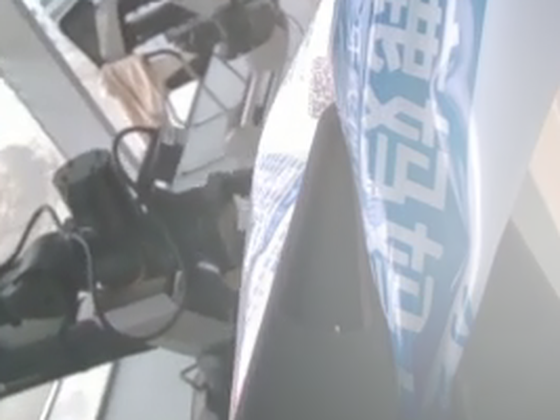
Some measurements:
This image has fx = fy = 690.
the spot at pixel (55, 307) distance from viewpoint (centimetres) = 67
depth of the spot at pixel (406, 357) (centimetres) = 8
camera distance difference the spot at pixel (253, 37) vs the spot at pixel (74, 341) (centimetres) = 95
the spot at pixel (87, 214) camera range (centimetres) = 62
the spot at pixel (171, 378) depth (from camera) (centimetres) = 226
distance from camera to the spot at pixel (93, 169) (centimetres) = 61
